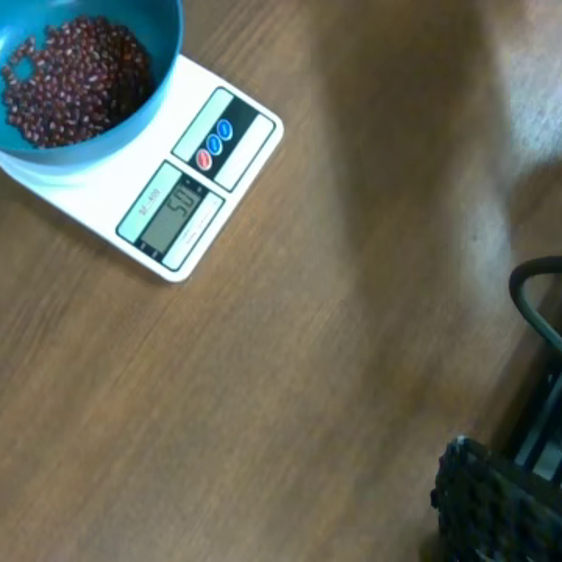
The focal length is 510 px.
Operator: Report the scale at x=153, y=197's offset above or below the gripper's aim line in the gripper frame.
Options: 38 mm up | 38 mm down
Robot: 38 mm down
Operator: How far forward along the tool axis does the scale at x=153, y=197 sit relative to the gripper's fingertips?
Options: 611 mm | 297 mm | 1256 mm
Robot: 297 mm
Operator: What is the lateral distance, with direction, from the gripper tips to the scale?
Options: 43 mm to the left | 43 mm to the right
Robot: 43 mm to the left
